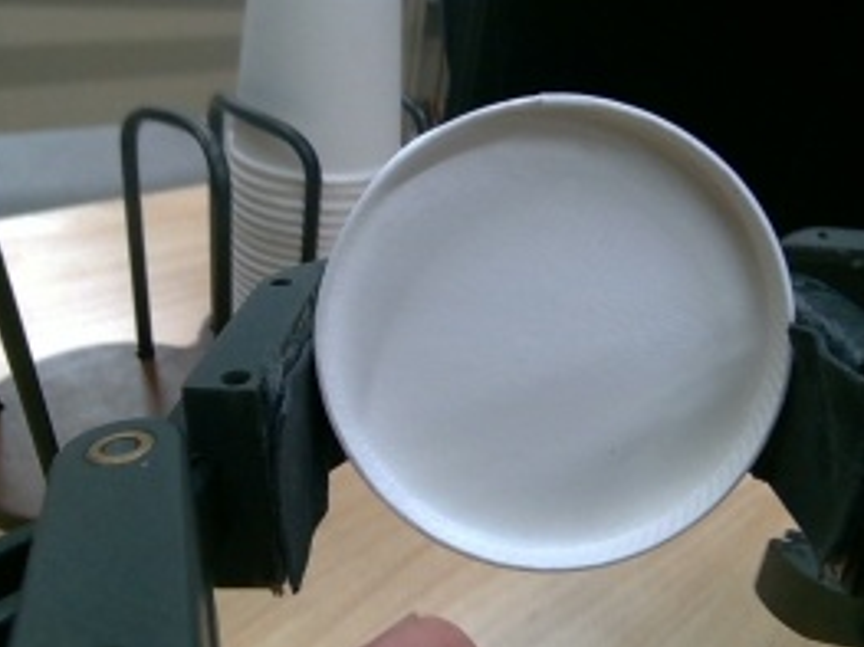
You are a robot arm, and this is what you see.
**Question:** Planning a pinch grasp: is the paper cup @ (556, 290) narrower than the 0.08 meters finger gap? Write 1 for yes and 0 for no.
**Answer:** 1

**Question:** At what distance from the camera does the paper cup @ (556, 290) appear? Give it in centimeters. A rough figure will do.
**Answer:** 9

